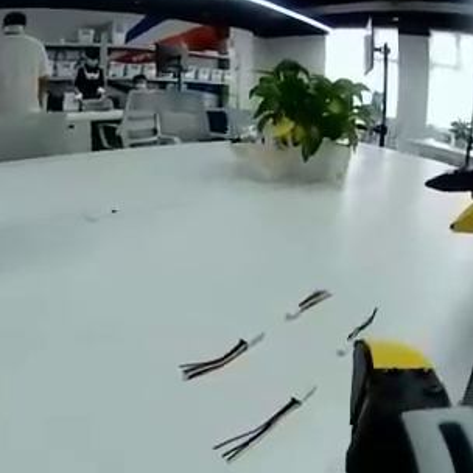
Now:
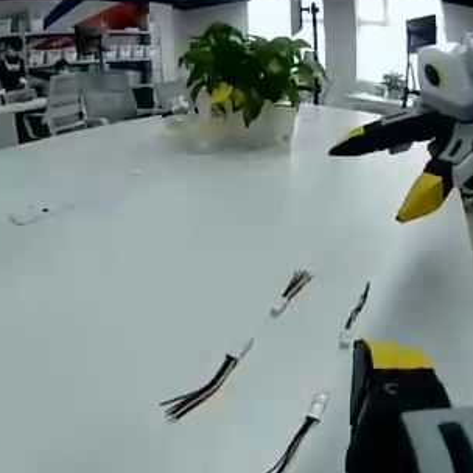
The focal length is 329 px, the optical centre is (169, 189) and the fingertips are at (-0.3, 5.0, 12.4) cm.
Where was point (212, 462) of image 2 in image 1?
[207, 417]
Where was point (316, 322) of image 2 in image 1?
[322, 332]
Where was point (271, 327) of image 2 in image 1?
[283, 328]
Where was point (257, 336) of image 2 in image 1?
[269, 331]
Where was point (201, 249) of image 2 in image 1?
[241, 260]
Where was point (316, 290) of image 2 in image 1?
[329, 306]
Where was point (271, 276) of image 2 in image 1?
[292, 290]
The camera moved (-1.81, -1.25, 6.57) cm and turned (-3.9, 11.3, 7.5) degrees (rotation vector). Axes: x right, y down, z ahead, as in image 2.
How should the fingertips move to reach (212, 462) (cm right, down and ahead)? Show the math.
Same point in image 1: (207, 417)
Lens distortion: too large to triangulate
Depth ≈ 14.4 cm
Right of the camera ≈ 2.5 cm
Down from the camera ≈ 16.3 cm
Offset = (right, down, depth) - fingertips = (2.5, 16.3, 14.4) - (-0.3, 5.0, 12.4) = (2.8, 11.3, 2.0) cm
Between the fingers? no
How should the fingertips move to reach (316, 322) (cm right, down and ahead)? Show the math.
Same point in image 1: (322, 332)
Lens distortion: too large to triangulate
Depth ≈ 25.1 cm
Right of the camera ≈ 12.9 cm
Down from the camera ≈ 11.7 cm
Offset = (right, down, depth) - fingertips = (12.9, 11.7, 25.1) - (-0.3, 5.0, 12.4) = (13.2, 6.7, 12.7) cm
Between the fingers? no
